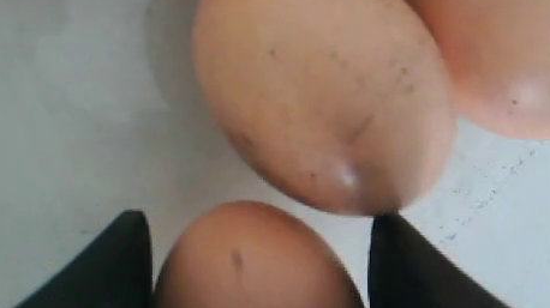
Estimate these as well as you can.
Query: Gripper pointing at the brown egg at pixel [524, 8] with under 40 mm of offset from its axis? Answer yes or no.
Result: No
